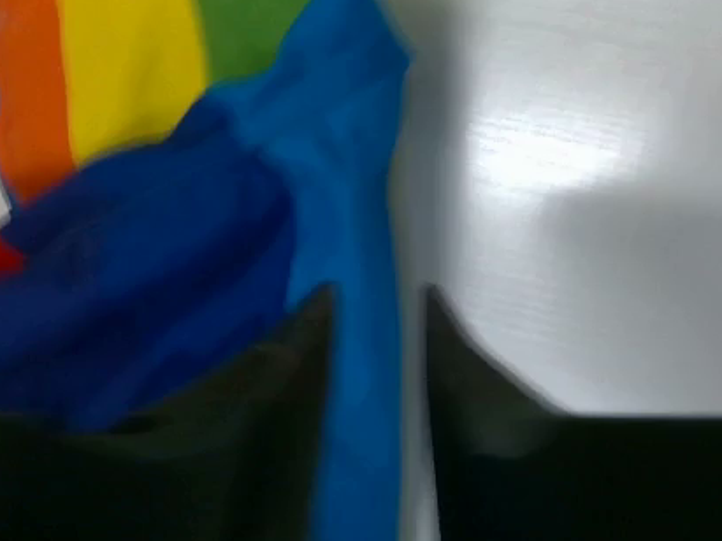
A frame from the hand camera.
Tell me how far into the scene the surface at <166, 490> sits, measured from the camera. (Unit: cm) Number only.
5
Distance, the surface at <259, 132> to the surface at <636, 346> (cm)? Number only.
13
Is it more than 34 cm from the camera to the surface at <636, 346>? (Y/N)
N
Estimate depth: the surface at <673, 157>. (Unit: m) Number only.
0.19
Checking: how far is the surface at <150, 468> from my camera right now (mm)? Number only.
49
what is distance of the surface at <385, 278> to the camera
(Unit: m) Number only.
0.20
